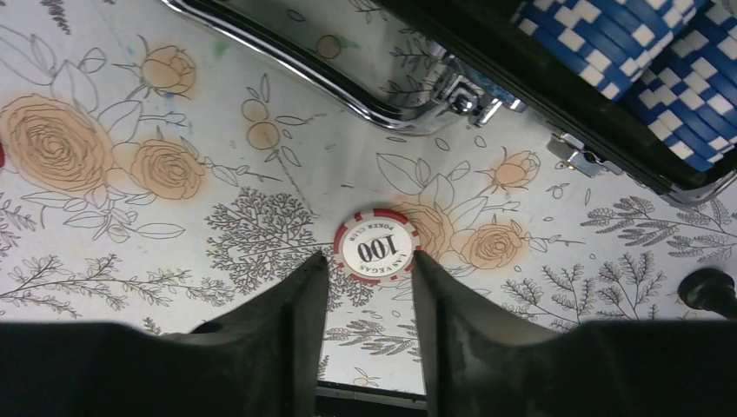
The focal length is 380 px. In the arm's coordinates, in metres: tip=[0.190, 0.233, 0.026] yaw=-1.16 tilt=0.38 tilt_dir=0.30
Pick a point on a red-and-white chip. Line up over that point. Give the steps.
Red-and-white chip: at (377, 238)
Going straight down, the gripper lands at: (368, 230)
Gap right in the image ≈ 0.004 m
Gap up in the image ≈ -0.004 m
Image right, in the arm's axes = (cos(yaw), sin(yaw)) = (cos(-1.16), sin(-1.16)) = (0.399, -0.917)
Image up, in the arm's axes = (-sin(yaw), cos(yaw)) = (0.917, 0.399)
Move = gap right * image right + gap up * image up = 0.004 * (0.399, -0.917) + (-0.004) * (0.917, 0.399) = (-0.002, -0.005) m
New position = tip + move = (0.190, 0.233) + (-0.002, -0.005) = (0.188, 0.228) m
Distance to move = sqrt((-0.002)^2 + (-0.005)^2) = 0.005 m
Lined up to begin with (within 0.02 m)? 0.005 < 0.02, so yes
